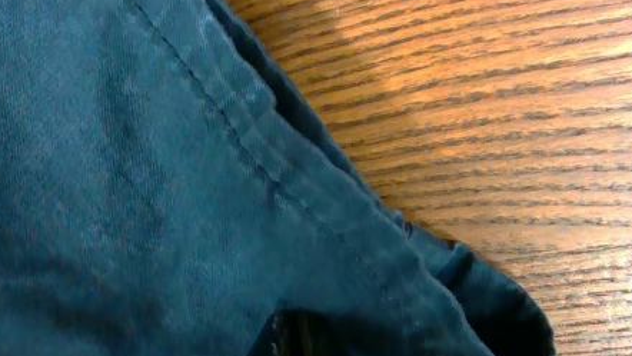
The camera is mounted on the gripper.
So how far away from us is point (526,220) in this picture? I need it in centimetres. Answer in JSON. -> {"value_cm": 8.4}
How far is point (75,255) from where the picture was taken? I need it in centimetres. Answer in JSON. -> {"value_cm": 10.2}
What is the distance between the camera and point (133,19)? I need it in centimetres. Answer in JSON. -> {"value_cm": 8.7}
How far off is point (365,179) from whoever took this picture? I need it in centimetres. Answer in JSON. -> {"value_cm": 8.8}
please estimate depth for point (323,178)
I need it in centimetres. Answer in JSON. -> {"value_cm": 8.5}
